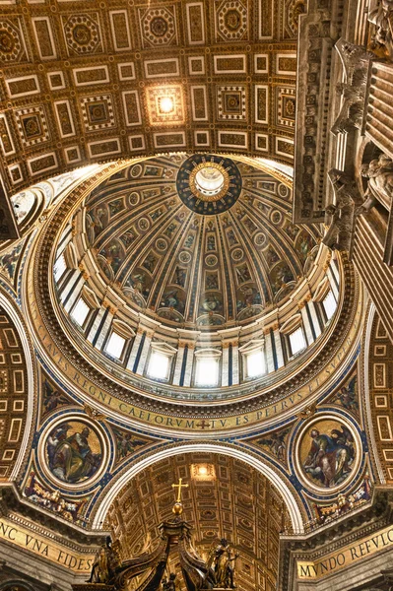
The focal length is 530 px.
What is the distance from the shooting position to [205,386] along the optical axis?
24.5 metres

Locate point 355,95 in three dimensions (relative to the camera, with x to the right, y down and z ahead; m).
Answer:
(2.95, -3.73, 9.82)

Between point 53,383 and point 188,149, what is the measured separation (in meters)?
10.4

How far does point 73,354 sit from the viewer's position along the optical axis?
69.4 ft

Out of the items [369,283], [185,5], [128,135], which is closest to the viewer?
[369,283]

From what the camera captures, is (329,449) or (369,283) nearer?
(369,283)

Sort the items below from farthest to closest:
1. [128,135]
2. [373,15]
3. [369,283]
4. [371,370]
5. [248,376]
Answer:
[248,376] > [371,370] > [128,135] > [369,283] > [373,15]

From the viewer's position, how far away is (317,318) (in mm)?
23109

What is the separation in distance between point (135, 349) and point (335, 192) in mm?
15852

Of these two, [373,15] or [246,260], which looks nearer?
[373,15]

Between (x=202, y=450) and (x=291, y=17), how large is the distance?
1525 cm

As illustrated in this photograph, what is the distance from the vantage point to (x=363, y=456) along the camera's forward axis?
17.6 metres

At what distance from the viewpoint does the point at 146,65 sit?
45.6 ft

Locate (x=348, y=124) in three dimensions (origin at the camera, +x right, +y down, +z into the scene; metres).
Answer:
(3.01, -3.40, 10.49)

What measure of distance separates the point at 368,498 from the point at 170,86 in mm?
13572

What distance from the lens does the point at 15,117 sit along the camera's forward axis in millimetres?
13211

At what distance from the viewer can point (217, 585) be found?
12.9 metres

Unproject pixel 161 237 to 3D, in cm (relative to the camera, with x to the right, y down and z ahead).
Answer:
(-208, -338, 3095)

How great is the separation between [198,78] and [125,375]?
13253 mm

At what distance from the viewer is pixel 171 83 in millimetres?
14242

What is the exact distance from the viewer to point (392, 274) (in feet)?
31.0

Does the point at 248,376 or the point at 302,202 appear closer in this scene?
the point at 302,202

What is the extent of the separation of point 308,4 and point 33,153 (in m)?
7.66
